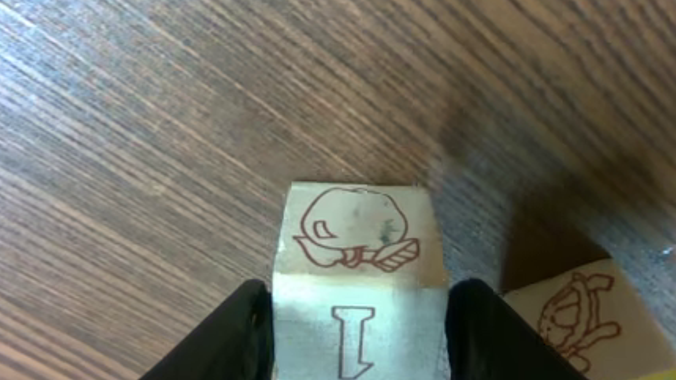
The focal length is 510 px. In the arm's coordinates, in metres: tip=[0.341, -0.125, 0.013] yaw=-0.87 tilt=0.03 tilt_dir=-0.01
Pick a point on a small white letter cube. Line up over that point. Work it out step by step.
Small white letter cube: pixel (355, 265)
Going straight down, the gripper lands at: (364, 307)
Offset right in the image ≈ -0.002 m
Offset up in the image ≈ 0.011 m
Image right, in the arm's axes = (cos(yaw), sin(yaw)) = (cos(-0.87), sin(-0.87)) = (0.645, -0.764)
Image up, in the arm's axes = (-sin(yaw), cos(yaw)) = (0.764, 0.645)
Move = offset right * image right + offset up * image up = -0.002 * (0.645, -0.764) + 0.011 * (0.764, 0.645) = (0.007, 0.009) m
New position = tip + move = (0.341, -0.125) + (0.007, 0.009) = (0.348, -0.116) m
Length of the move = sqrt(0.007^2 + 0.009^2) = 0.011 m
Lined up already (within 0.02 m)? 0.011 < 0.02, so yes
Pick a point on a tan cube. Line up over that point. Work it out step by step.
Tan cube: pixel (580, 320)
Going straight down, the gripper lands at: (364, 307)
Offset right in the image ≈ 0.047 m
Offset up in the image ≈ -0.014 m
Image right, in the arm's axes = (cos(yaw), sin(yaw)) = (cos(-0.87), sin(-0.87)) = (0.645, -0.764)
Image up, in the arm's axes = (-sin(yaw), cos(yaw)) = (0.764, 0.645)
Move = offset right * image right + offset up * image up = 0.047 * (0.645, -0.764) + (-0.014) * (0.764, 0.645) = (0.020, -0.045) m
New position = tip + move = (0.341, -0.125) + (0.020, -0.045) = (0.361, -0.170) m
Length of the move = sqrt(0.020^2 + (-0.045)^2) = 0.049 m
Lined up already (within 0.02 m)? 0.049 >= 0.02, so no
